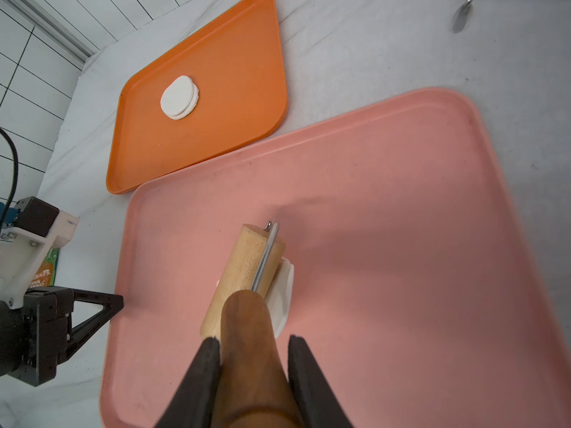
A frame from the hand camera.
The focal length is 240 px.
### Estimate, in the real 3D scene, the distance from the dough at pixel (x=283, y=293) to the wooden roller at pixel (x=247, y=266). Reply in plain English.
The direct distance between the dough at pixel (x=283, y=293) and the wooden roller at pixel (x=247, y=266) works out to 1.3 inches.

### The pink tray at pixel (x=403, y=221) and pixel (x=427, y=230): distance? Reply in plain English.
Pixel (x=427, y=230) lies at a distance from the pink tray at pixel (x=403, y=221) of about 0.7 inches.

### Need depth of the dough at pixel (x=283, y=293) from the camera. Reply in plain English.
The depth of the dough at pixel (x=283, y=293) is 7.0 inches.

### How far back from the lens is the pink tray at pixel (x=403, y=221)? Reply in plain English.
In camera coordinates, the pink tray at pixel (x=403, y=221) has a depth of 7.8 inches.

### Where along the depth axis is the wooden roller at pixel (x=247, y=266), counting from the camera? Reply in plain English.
In this image, the depth of the wooden roller at pixel (x=247, y=266) is roughly 6.6 inches.

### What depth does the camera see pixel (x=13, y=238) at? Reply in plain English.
The picture puts pixel (x=13, y=238) at a depth of 7.6 inches.

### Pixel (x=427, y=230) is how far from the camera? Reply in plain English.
From where the picture was taken, pixel (x=427, y=230) is about 7.6 inches away.

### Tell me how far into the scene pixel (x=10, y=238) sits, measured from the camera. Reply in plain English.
Pixel (x=10, y=238) has a depth from the camera of 7.6 inches.

